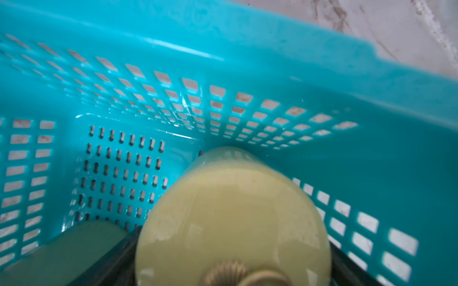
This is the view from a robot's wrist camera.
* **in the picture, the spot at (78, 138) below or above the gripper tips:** above
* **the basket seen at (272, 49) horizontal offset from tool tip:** right by 12 mm
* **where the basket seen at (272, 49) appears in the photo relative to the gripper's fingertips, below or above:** above
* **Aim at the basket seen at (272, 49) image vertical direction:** up
